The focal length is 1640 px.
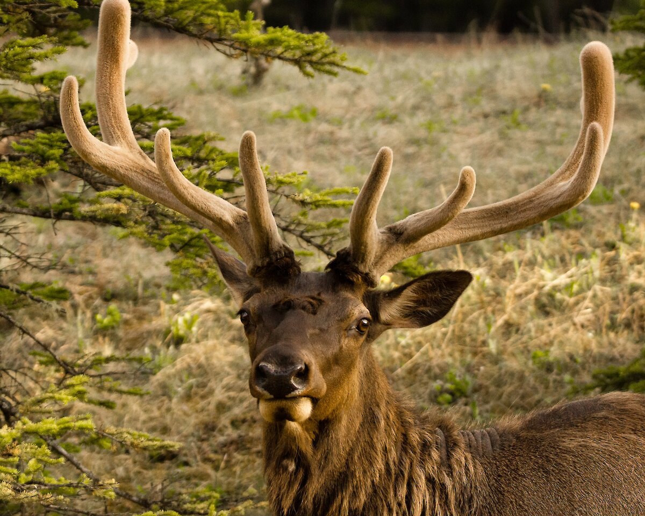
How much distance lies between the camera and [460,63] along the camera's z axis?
30.7 meters

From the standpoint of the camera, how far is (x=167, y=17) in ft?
35.7

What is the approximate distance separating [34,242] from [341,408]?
35.0 feet

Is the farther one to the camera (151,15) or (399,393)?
(151,15)

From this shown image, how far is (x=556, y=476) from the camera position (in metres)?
8.34

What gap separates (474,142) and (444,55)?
36.3 feet

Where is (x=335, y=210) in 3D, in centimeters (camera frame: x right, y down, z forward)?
(15, -57, 1981)

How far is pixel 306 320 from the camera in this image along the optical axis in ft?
25.2

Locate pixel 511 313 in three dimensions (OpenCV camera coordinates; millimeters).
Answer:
(1746, 514, 15117)

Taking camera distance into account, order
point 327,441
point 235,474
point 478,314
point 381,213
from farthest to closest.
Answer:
point 381,213
point 478,314
point 235,474
point 327,441

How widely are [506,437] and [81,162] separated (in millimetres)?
3468

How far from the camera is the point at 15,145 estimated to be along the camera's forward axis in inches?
374

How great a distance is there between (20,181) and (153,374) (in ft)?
14.9

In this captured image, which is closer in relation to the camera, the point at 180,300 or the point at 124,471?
the point at 124,471

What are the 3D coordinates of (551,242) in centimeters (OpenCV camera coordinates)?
(235, -16, 1683)

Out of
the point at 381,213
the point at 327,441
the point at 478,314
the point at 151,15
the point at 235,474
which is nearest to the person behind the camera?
the point at 327,441

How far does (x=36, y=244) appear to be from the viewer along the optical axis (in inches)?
708

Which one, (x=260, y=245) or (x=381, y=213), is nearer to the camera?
(x=260, y=245)

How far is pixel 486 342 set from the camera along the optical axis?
48.3ft

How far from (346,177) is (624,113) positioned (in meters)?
4.38

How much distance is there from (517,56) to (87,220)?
2040 centimetres

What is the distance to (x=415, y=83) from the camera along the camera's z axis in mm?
28141

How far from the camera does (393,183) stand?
2078 centimetres
